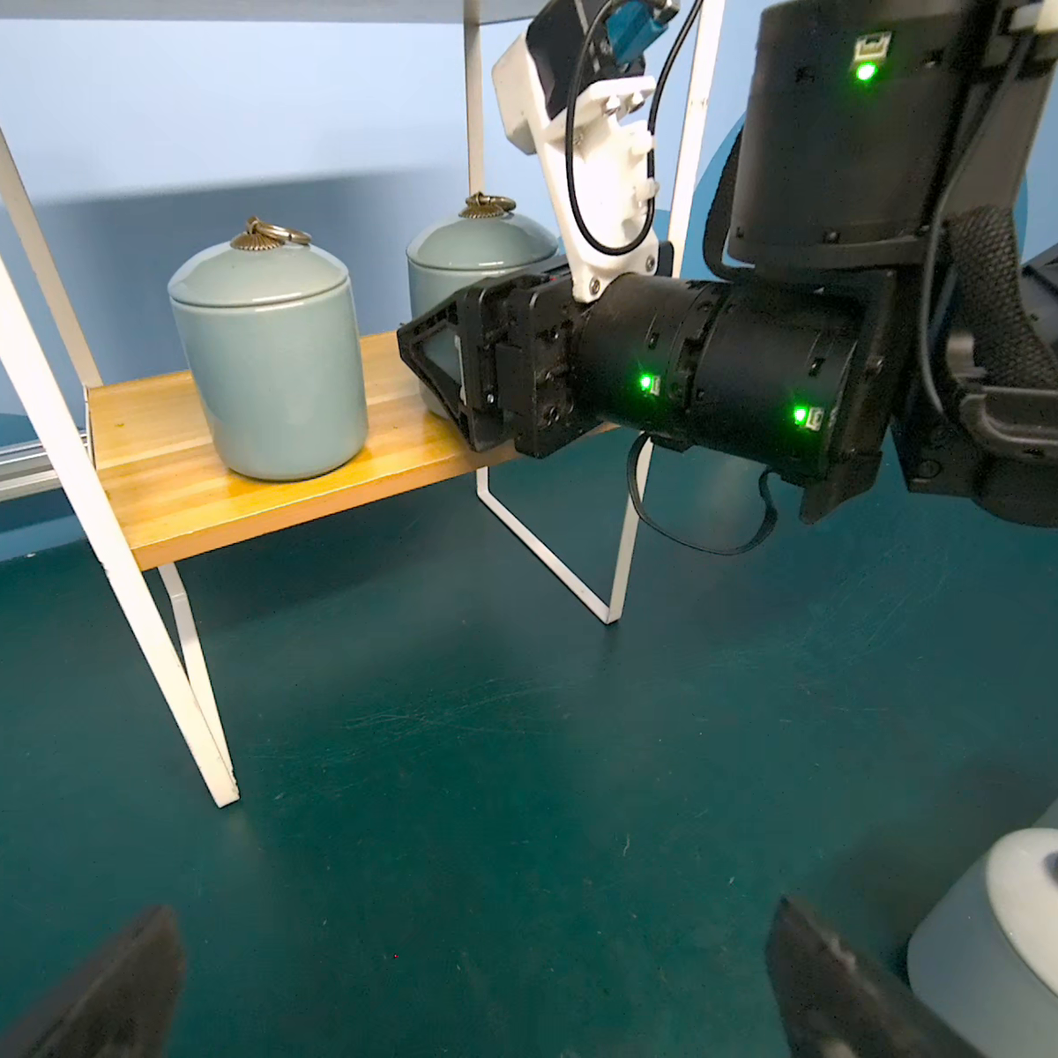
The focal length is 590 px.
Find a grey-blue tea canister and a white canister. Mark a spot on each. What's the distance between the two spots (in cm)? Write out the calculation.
Grey-blue tea canister: pixel (263, 295), depth ≈ 22.5 cm
White canister: pixel (1044, 975), depth ≈ 19.1 cm
Gap across the image ≈ 34.5 cm
Depth gap = 22.5 − 19.1 = 3.4 cm
Total distance = √(gap across the image² + depth gap²) = √(34.5² + 3.4²) = 34.7 cm
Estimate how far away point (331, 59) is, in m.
0.47
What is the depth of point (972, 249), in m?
0.14
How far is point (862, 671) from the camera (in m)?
0.38
